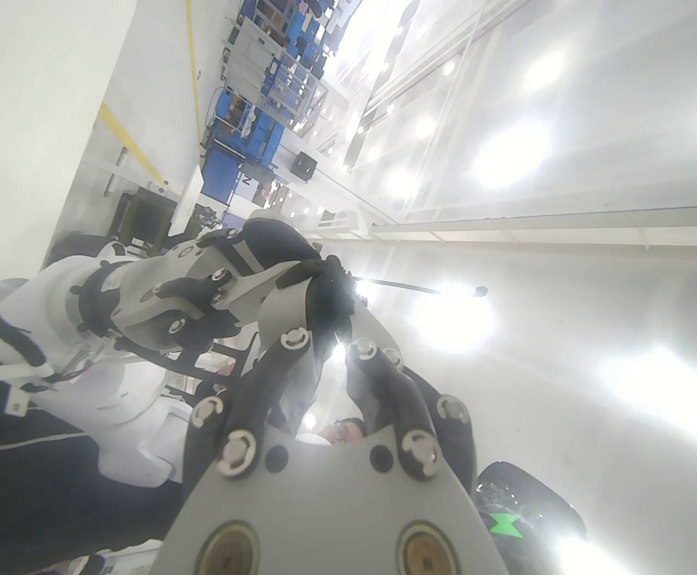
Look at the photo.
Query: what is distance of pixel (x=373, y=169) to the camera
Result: ~5.75 metres.
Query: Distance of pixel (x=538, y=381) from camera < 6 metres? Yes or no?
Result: Yes.
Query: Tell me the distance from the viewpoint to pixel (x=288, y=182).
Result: ~5.92 metres.
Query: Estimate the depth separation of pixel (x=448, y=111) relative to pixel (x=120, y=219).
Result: ~1.69 metres.
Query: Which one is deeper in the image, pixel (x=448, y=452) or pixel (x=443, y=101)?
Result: Pixel (x=443, y=101).
